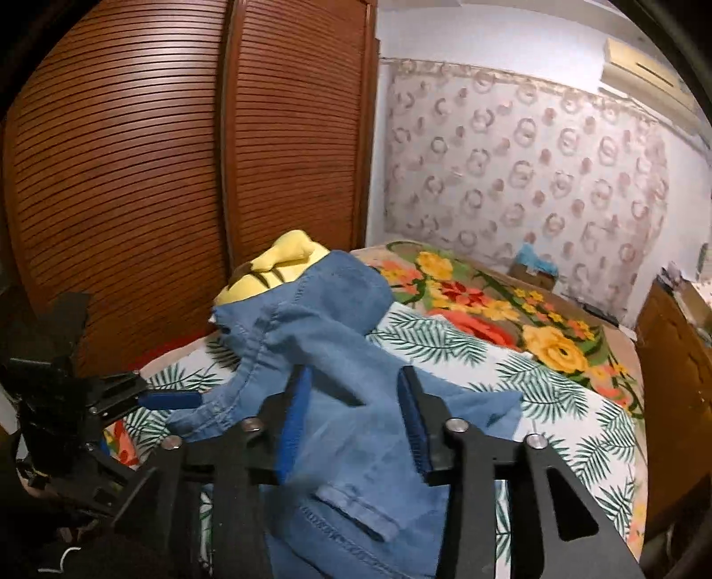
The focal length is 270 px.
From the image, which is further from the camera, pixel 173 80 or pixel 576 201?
pixel 576 201

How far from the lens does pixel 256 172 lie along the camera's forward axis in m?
0.92

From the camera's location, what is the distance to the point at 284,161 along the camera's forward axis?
3.285ft

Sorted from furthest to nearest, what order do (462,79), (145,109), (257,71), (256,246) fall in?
(462,79) > (256,246) > (257,71) > (145,109)

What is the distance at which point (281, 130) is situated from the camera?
926mm

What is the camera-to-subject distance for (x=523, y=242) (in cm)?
164.9

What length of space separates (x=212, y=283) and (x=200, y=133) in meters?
0.52

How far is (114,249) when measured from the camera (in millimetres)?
602

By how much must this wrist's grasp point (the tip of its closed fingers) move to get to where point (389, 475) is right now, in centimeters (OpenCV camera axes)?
(5.9, 19.6, 19.0)

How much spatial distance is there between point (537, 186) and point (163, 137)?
2010mm

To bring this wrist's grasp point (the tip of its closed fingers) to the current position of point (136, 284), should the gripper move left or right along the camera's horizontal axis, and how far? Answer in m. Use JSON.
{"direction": "left", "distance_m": 0.629}

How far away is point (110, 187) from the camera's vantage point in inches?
20.82

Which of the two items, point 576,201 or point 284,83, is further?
point 576,201

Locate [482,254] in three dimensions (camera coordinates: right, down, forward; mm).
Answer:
(995, -302, 1870)

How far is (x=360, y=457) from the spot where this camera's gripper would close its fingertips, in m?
0.28

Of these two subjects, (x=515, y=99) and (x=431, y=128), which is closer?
(x=515, y=99)

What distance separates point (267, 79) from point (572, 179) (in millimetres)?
1830

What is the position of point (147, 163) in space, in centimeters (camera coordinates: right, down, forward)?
(-54.6, -37.3, 59.3)

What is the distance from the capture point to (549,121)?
1.23 meters

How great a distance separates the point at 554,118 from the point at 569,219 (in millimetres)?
695

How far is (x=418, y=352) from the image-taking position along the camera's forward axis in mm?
595

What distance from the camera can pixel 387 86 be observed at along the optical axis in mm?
1799

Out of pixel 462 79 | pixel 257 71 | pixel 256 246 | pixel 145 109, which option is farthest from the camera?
pixel 462 79

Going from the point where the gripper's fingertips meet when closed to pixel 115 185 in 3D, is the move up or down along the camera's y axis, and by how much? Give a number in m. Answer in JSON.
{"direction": "up", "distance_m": 0.337}

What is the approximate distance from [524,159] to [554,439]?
178.6cm

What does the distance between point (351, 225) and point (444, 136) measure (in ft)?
3.46

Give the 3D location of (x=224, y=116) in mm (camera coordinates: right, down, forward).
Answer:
(-376, -569, 714)
